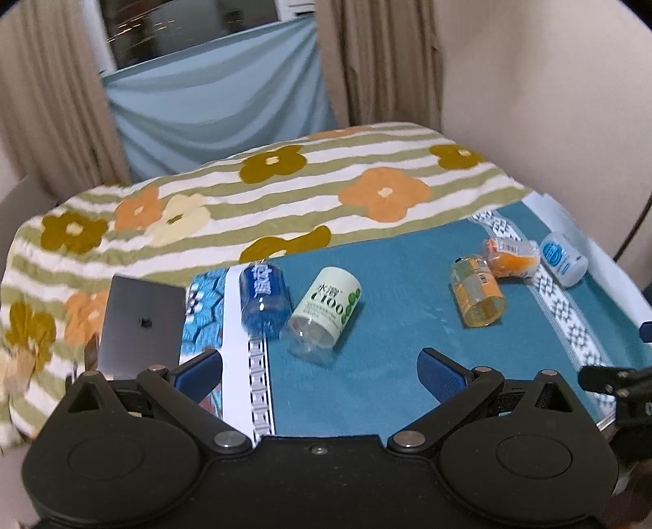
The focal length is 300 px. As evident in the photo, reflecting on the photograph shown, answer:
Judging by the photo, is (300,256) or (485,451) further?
(300,256)

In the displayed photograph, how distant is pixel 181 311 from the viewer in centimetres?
70.2

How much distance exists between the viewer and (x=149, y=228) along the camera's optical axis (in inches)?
38.33

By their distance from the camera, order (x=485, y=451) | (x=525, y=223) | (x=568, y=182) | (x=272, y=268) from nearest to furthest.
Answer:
1. (x=485, y=451)
2. (x=272, y=268)
3. (x=525, y=223)
4. (x=568, y=182)

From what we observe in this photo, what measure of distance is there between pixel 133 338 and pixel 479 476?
68.7cm

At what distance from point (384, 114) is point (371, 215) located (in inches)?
35.12

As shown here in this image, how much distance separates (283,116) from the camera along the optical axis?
1411 millimetres

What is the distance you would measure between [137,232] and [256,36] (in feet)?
3.450

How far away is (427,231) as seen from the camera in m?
0.504

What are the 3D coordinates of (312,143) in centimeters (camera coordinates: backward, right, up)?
(-116.6, -2.6, 58.1)

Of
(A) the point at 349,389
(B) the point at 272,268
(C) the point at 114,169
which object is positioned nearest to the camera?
(A) the point at 349,389

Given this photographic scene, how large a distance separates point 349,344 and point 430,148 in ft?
3.320

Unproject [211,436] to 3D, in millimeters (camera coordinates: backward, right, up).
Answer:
(-61, -25, -35)

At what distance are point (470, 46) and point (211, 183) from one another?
1.213 metres

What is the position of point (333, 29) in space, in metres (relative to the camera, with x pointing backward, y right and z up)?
(-1.016, 0.066, 1.145)

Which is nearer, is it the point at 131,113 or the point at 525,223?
the point at 525,223

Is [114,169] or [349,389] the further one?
[114,169]

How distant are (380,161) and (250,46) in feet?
2.886

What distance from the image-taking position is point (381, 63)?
1.168 metres

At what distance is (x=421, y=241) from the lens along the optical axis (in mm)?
482

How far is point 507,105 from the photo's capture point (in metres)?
0.848

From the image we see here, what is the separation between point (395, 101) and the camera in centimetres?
132.6

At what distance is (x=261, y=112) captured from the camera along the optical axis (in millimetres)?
1364
